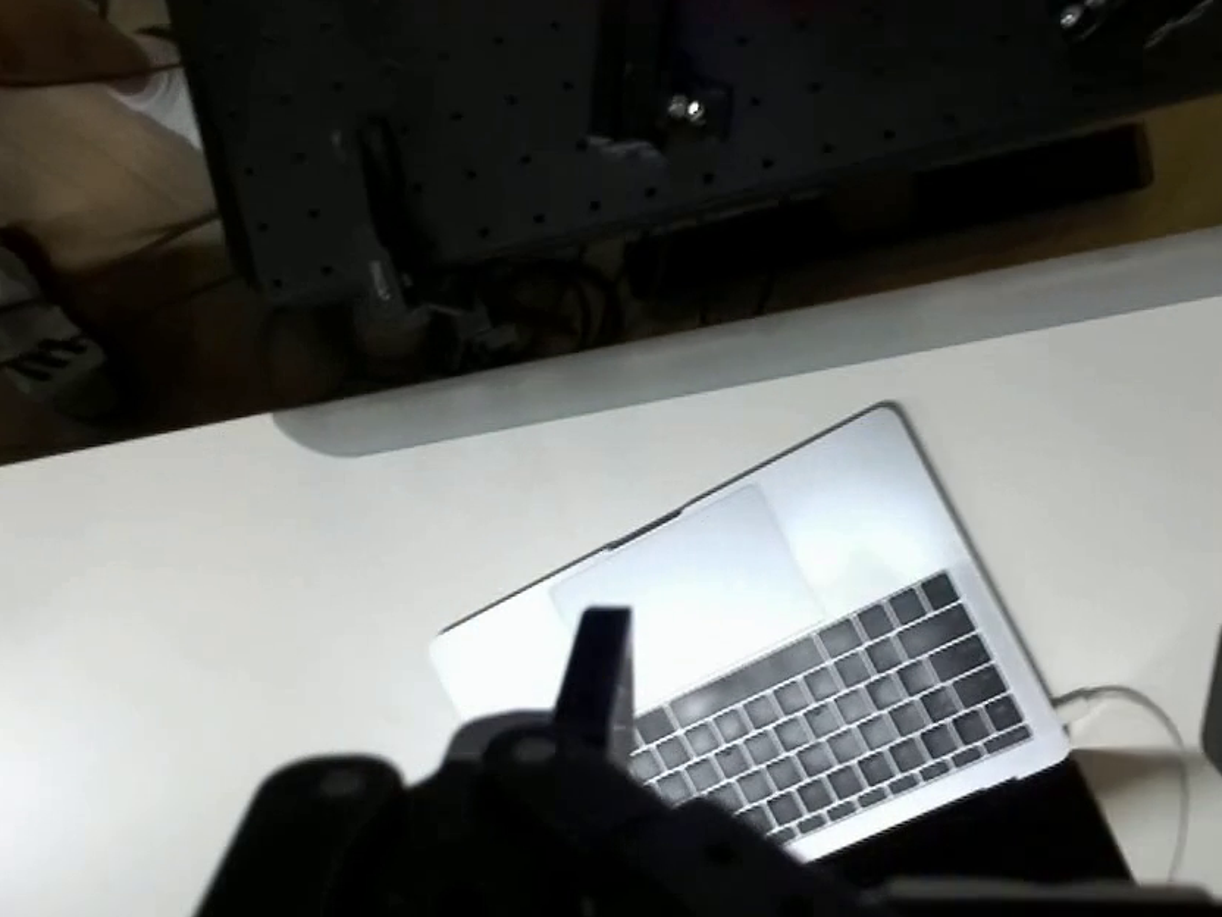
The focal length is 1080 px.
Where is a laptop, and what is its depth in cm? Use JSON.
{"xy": [840, 695], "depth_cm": 59.1}
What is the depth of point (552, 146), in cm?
57.0
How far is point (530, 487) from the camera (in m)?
0.614
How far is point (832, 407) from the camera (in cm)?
58.0
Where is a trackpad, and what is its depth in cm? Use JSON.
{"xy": [710, 585], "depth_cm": 59.9}
